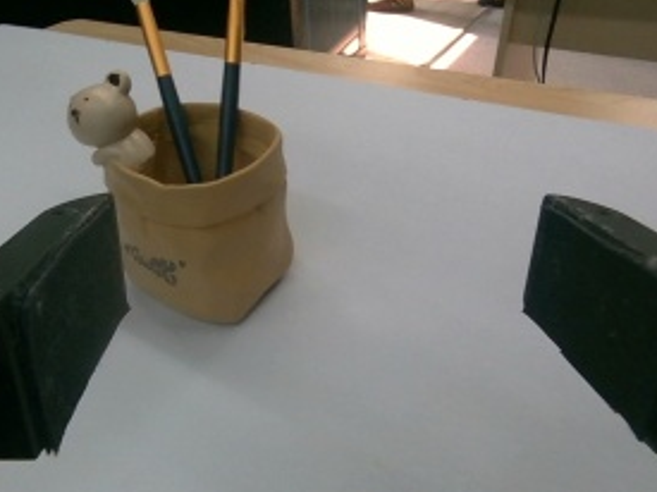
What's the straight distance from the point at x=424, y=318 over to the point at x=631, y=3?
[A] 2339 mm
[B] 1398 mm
B
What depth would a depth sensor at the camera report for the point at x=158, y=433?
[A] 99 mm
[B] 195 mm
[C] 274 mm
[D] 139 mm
B
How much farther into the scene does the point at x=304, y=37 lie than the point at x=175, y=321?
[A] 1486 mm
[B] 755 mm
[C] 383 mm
A
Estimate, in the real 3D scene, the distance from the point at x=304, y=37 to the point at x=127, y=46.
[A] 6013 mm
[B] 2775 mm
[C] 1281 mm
C
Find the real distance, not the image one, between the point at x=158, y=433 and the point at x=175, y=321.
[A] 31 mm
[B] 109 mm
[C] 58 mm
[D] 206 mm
C
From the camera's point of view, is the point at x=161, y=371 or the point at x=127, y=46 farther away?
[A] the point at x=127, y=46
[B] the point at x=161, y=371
A
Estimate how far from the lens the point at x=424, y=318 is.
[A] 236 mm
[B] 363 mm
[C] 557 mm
A
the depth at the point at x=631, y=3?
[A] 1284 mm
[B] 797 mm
A
